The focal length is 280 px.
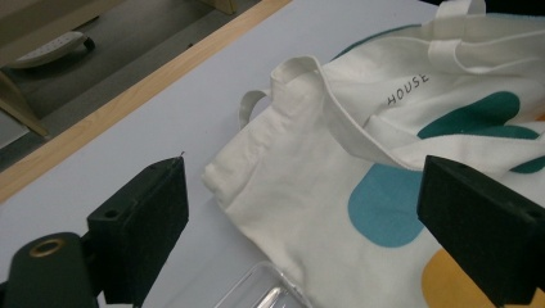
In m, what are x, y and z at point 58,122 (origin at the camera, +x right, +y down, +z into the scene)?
(-0.991, -0.146, 1.279)

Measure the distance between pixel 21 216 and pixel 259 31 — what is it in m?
0.41

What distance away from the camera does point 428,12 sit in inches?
16.73

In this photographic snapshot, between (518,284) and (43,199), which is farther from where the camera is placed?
(43,199)

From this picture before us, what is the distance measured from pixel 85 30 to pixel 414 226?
2086 mm

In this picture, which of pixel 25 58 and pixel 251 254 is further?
pixel 25 58

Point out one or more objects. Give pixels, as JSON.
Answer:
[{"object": "bag", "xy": [334, 173]}]

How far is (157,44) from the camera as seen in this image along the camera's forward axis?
149.5 centimetres

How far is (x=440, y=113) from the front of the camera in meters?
0.25

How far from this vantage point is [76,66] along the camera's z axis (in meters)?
1.49

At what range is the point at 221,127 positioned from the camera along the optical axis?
357 mm

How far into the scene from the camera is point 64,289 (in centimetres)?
4.8

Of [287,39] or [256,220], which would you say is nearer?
[256,220]

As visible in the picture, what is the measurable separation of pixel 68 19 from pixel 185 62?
1013 mm

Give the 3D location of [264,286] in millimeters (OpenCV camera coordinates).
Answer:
(-8, 119, 248)

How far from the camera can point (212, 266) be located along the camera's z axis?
0.27 meters

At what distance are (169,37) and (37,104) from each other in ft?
2.38

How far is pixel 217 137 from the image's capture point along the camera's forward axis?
34.9 cm
